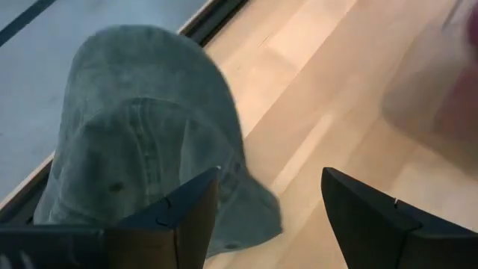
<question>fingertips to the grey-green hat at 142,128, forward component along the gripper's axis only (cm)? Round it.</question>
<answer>8 cm</answer>
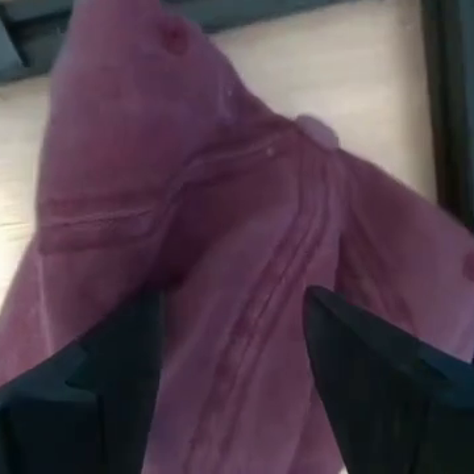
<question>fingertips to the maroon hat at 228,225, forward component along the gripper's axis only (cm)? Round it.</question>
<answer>3 cm</answer>
